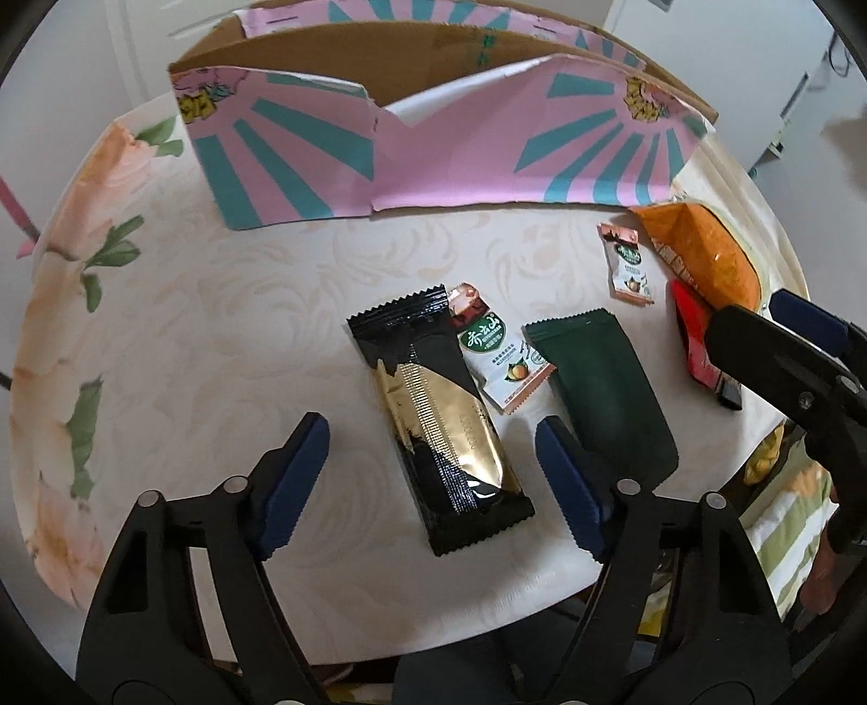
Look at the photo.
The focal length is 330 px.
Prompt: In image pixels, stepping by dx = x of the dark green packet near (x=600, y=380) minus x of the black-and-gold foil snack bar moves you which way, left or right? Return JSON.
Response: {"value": "right"}

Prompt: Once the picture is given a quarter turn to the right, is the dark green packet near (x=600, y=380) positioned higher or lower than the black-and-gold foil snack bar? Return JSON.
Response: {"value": "lower"}

